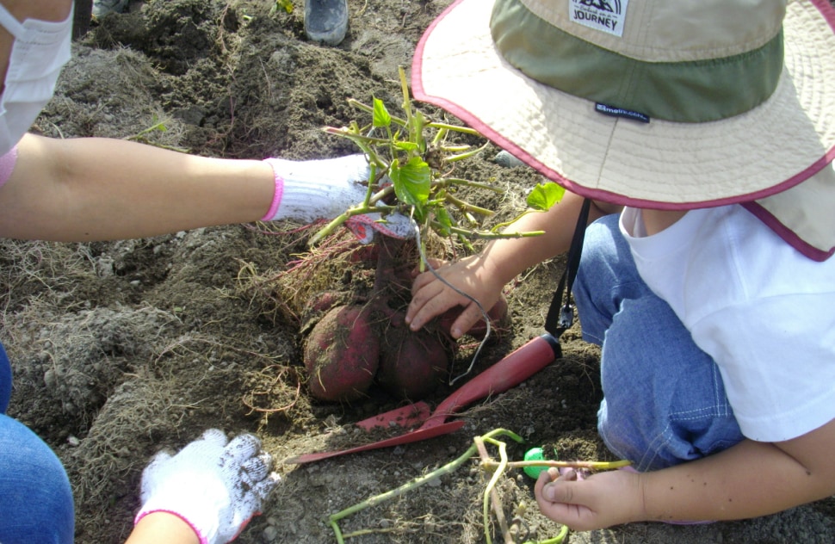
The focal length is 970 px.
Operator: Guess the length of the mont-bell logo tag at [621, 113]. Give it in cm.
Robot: 4.1 cm or so.
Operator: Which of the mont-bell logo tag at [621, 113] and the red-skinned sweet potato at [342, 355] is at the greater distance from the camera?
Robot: It's the red-skinned sweet potato.
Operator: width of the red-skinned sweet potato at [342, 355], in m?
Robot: 0.078 m
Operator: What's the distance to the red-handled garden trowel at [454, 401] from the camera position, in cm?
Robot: I'd estimate 99.3 cm.
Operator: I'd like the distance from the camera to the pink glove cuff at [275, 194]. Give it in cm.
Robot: The depth is 95.4 cm.
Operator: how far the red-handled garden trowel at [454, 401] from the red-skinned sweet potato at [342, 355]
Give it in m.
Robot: Approximately 0.125 m.
